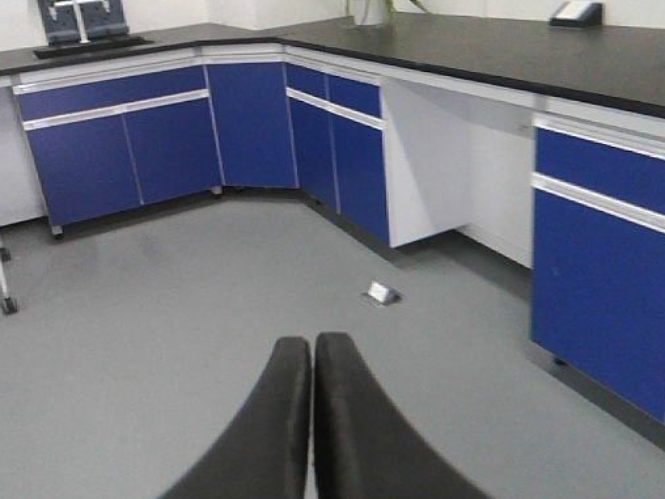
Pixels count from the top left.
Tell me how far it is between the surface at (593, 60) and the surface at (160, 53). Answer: 181.1 cm.
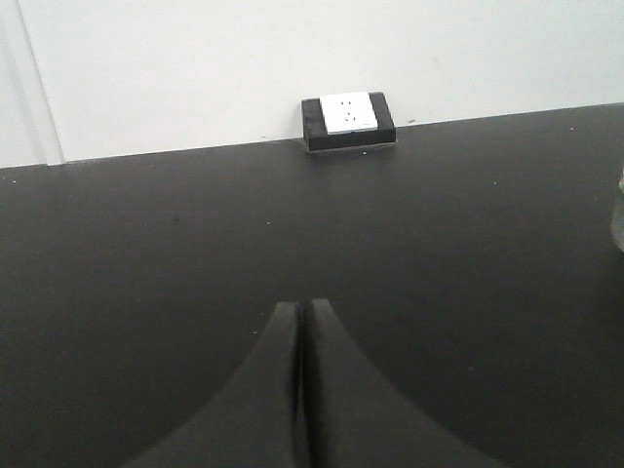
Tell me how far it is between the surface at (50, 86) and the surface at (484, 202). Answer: 69.7 cm.
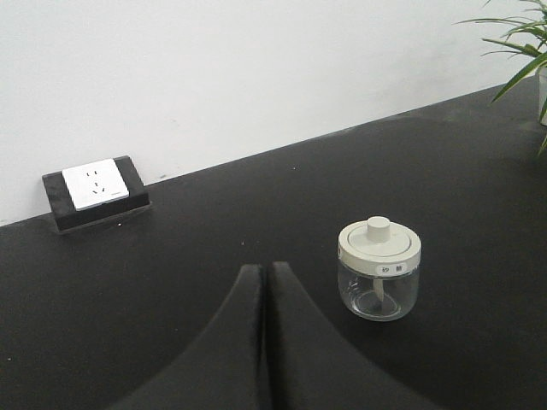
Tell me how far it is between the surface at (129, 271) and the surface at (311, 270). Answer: 23.7 cm.
